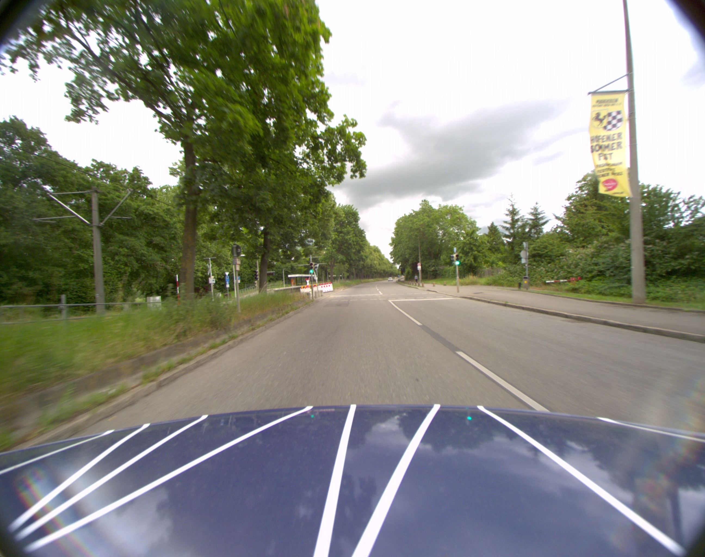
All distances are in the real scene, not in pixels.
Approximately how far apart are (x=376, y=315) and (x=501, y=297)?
9.17 metres

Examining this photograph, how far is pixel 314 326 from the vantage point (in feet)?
29.8

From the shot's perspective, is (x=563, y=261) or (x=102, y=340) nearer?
(x=102, y=340)

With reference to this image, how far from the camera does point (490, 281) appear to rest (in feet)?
89.3

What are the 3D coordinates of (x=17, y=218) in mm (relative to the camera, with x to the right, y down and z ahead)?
(-22062, -4111, 16240)

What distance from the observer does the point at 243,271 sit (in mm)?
45050

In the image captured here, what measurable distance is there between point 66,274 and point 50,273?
2.63 meters

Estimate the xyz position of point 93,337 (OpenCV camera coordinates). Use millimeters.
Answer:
(-4685, 1015, 4463)

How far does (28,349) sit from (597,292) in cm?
2483

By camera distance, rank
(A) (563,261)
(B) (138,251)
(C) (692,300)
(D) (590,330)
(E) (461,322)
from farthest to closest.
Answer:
(B) (138,251) > (A) (563,261) > (C) (692,300) > (E) (461,322) > (D) (590,330)

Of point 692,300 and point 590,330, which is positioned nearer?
point 590,330

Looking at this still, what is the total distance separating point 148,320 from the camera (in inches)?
203

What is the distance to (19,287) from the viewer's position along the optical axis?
15069mm

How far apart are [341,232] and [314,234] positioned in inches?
1007

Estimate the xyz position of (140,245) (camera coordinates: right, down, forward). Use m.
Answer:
(-20.47, -3.39, 23.79)

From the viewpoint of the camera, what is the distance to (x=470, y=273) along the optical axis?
3703cm

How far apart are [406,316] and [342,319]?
2.90 meters

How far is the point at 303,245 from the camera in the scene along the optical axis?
17506mm

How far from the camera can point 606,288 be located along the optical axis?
16385mm

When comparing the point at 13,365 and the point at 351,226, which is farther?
the point at 351,226

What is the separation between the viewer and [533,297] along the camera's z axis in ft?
47.7

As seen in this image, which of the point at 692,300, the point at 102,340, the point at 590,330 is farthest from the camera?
the point at 692,300

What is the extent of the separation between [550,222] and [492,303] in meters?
17.3
